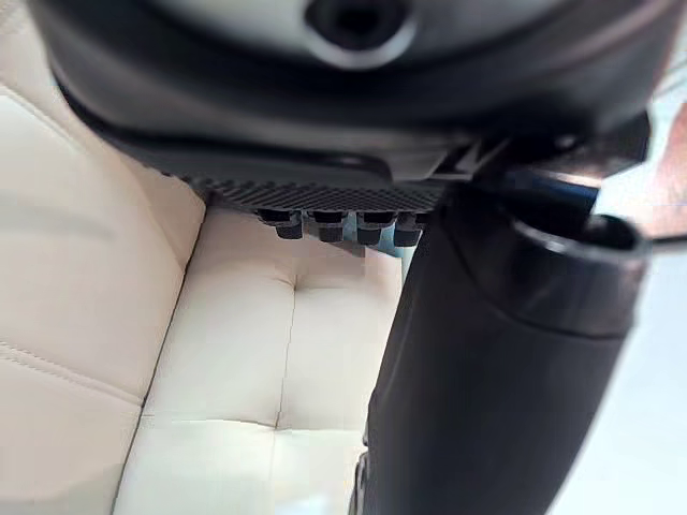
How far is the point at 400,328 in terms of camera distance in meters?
0.070

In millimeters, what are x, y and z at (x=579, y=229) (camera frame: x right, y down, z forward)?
(34, -7, 49)

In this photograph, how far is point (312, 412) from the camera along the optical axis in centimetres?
53.8

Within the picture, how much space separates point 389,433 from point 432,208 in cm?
5.2

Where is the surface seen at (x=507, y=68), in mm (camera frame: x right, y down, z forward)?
(18, -25, 38)

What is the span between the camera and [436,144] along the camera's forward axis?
4.9 cm

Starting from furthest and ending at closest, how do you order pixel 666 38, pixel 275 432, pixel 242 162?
pixel 275 432 → pixel 242 162 → pixel 666 38

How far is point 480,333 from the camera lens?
0.054 metres

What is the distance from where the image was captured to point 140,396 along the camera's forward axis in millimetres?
472

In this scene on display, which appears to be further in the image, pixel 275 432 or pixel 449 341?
pixel 275 432

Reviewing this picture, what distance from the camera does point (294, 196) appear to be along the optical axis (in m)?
0.075

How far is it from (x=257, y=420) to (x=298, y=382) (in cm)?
8.4

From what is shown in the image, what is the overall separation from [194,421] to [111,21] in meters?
0.522

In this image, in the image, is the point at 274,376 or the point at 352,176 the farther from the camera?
the point at 274,376

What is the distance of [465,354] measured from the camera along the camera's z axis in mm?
56

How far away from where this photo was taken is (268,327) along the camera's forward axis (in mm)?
563

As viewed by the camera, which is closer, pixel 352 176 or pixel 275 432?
pixel 352 176

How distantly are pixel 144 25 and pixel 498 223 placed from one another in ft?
0.178

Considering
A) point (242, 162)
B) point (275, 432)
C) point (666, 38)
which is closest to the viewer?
point (666, 38)

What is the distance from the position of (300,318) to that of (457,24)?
1.904 feet

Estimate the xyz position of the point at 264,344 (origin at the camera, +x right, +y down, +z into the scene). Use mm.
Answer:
(-158, 121, 549)

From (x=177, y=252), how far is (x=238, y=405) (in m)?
0.282

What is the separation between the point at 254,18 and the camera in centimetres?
3.7
